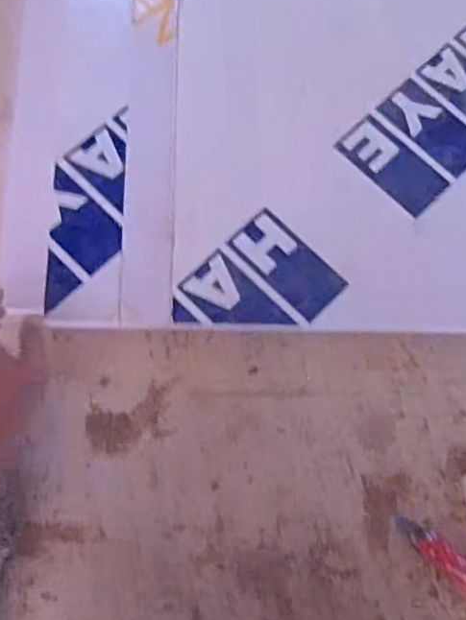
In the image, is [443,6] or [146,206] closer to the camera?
[146,206]

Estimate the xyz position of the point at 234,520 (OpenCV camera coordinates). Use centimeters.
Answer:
(0.2, 22.7, 63.0)

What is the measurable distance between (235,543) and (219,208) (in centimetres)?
37.5

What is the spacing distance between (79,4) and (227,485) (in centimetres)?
61.9

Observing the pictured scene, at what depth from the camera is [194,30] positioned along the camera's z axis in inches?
30.86

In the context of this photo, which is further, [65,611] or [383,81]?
[383,81]

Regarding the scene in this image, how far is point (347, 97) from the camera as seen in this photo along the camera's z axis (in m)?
0.77

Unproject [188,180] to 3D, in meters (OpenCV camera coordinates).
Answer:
(-0.052, -0.149, 0.720)

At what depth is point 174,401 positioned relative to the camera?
0.67m

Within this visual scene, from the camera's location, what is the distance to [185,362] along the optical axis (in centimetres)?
68.6

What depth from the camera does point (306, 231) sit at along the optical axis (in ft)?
2.33

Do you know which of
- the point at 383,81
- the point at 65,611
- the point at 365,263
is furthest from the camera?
the point at 383,81

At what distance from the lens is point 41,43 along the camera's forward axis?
2.524 feet

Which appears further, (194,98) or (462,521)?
(194,98)

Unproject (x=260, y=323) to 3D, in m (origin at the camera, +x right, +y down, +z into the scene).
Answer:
(0.031, 0.016, 0.667)

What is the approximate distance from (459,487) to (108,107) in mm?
597

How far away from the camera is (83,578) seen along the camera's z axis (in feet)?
1.98

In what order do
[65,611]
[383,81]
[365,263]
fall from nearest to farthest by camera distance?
[65,611] < [365,263] < [383,81]

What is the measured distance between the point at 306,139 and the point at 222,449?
1.258ft

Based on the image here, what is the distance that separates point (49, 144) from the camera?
721 mm

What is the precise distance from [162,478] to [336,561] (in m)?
0.21

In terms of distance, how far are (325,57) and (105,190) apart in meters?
0.33

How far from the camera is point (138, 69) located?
0.76 meters
